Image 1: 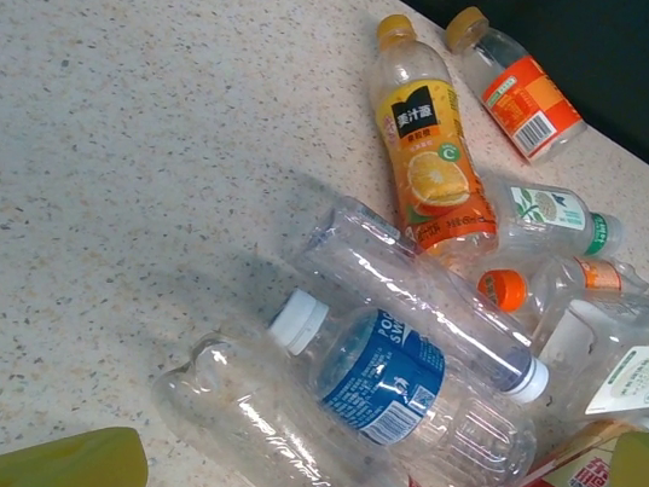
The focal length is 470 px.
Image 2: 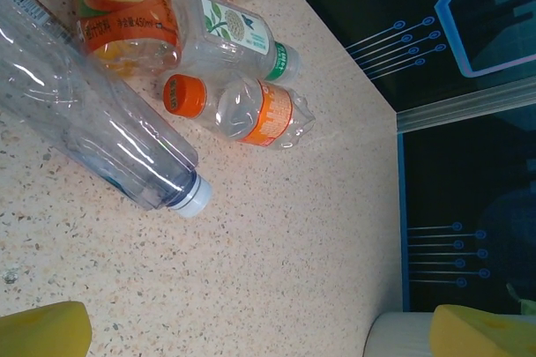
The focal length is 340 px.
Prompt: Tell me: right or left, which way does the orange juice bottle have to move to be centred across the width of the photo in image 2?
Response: right

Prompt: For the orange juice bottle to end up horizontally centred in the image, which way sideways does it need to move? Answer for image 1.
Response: left

